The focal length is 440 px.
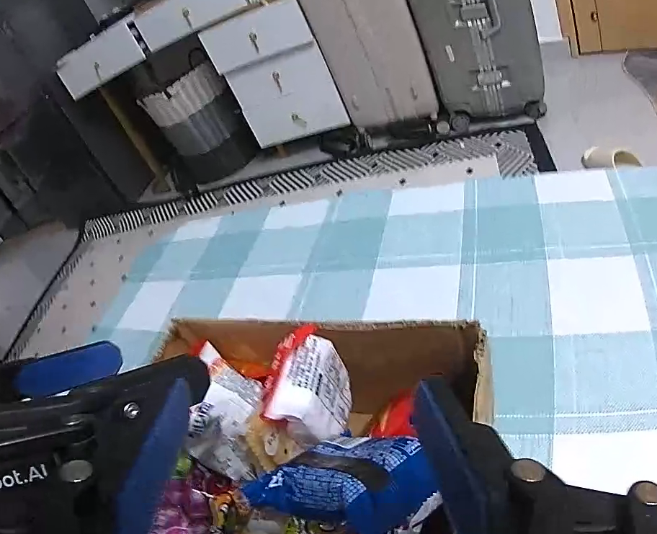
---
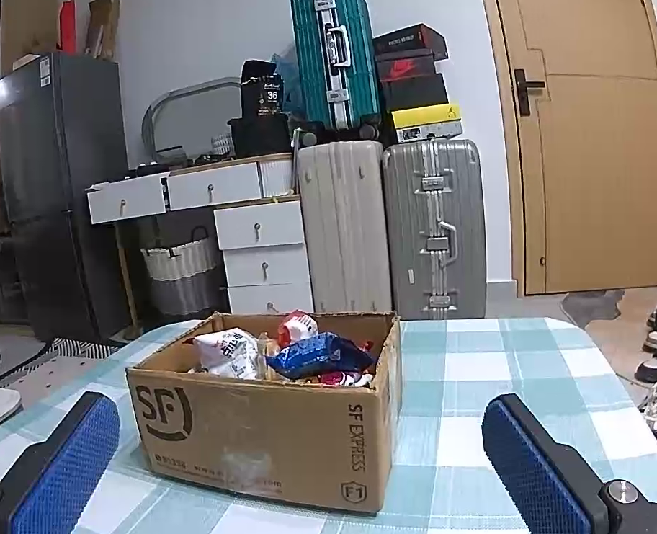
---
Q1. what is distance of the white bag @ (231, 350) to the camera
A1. 0.40 m

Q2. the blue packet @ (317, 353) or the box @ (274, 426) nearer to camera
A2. the box

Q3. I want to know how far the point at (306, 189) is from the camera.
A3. 1.85 m

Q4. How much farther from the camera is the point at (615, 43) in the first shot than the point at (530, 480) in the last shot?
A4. 1.51 m

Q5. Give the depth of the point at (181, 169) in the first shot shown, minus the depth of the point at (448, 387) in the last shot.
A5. 1.46 m

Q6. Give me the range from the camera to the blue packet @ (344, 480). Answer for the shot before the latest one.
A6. 0.17 m

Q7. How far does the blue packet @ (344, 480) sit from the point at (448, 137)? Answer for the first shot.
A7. 1.55 m

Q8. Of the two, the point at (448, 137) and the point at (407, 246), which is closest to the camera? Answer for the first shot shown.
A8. the point at (407, 246)

